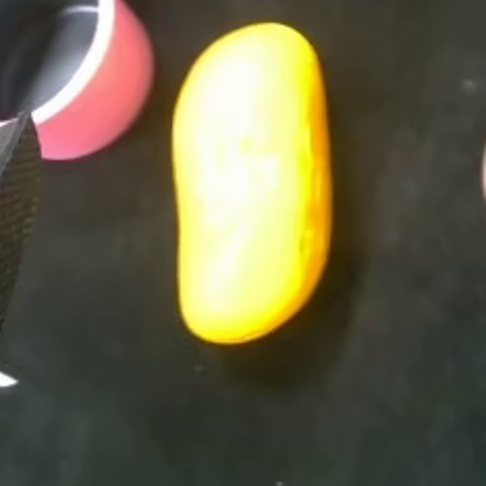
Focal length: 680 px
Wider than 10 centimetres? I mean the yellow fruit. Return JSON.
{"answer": false}

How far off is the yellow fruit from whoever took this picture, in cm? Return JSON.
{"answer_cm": 23.7}

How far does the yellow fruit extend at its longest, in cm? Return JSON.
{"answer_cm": 11.2}

